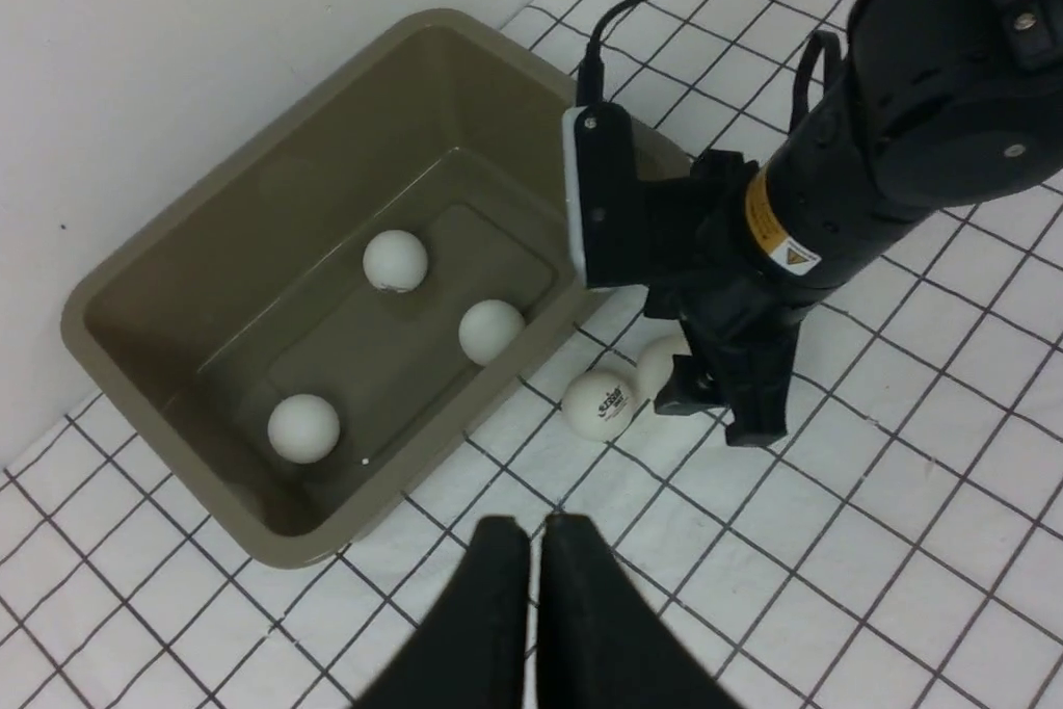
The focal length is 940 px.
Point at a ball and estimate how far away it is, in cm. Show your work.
Position in the image: (306, 422)
Edges: (279, 454), (329, 404)
Span in the image = √((329 - 279)² + (454 - 404)²) = 71 px
Physical span ≈ 3.9 cm
Distance = focal length × physical span / span in the image = 940 × 3.9 / 71 = 51.6 cm
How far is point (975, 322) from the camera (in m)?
0.529
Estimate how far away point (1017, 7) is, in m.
0.257
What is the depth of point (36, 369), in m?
0.559
